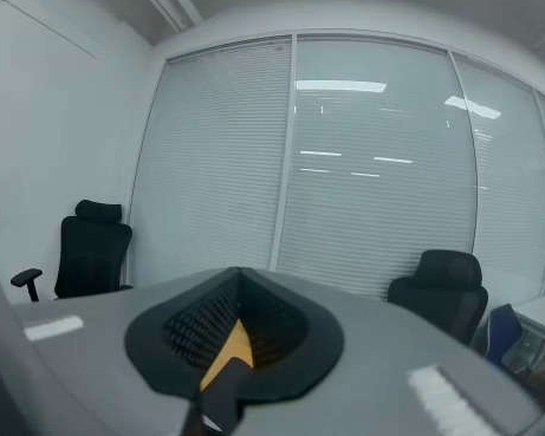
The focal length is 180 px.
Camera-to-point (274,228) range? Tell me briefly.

About 93.6 centimetres from the camera.

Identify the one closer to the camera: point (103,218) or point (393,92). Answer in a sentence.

Point (393,92) is in front.

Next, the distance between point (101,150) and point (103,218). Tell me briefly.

Straight line: 52.5 centimetres.

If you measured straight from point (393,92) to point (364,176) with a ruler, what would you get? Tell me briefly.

approx 52.6 centimetres

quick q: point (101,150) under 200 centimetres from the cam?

Yes

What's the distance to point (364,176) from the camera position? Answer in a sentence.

Point (364,176) sits about 84.4 centimetres away.

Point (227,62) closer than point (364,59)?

No

